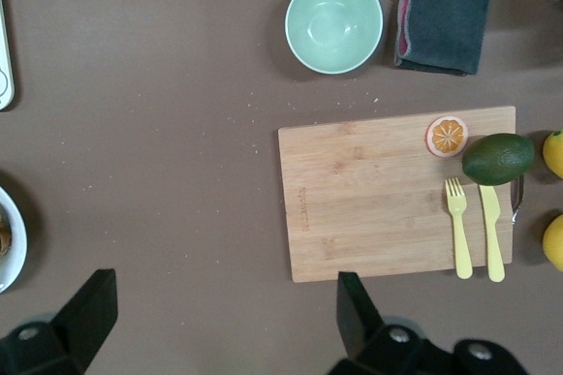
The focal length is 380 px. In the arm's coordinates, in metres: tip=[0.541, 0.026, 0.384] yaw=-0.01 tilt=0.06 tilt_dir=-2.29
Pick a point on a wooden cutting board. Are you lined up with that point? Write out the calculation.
Wooden cutting board: pixel (367, 214)
Going straight down, the gripper lands at: (256, 141)
Offset right in the picture ≈ 0.162 m
Offset up in the picture ≈ -0.108 m
Picture right, in the arm's axes = (cos(yaw), sin(yaw)) = (cos(-0.01), sin(-0.01)) = (1.000, -0.010)
Picture up, in the arm's axes = (-sin(yaw), cos(yaw)) = (0.010, 1.000)
Move = offset right × picture right + offset up × picture up = 0.162 × (1.000, -0.010) + (-0.108) × (0.010, 1.000) = (0.161, -0.110) m
New position = tip + move = (0.541, 0.026) + (0.161, -0.110) = (0.702, -0.084) m
Distance to move = √(0.161² + (-0.110)²) = 0.195 m
Lined up (within 0.02 m)? 0.195 ≥ 0.02, so no
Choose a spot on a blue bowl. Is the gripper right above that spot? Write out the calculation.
Blue bowl: pixel (333, 18)
Going straight down, the gripper lands at: (256, 141)
Offset right in the picture ≈ 0.106 m
Offset up in the picture ≈ 0.167 m
Picture right, in the arm's axes = (cos(yaw), sin(yaw)) = (cos(-0.01), sin(-0.01)) = (1.000, -0.010)
Picture up, in the arm's axes = (-sin(yaw), cos(yaw)) = (0.010, 1.000)
Move = offset right × picture right + offset up × picture up = 0.106 × (1.000, -0.010) + 0.167 × (0.010, 1.000) = (0.108, 0.166) m
New position = tip + move = (0.541, 0.026) + (0.108, 0.166) = (0.649, 0.192) m
Distance to move = √(0.108² + 0.166²) = 0.198 m
Lined up (within 0.02 m)? 0.198 ≥ 0.02, so no
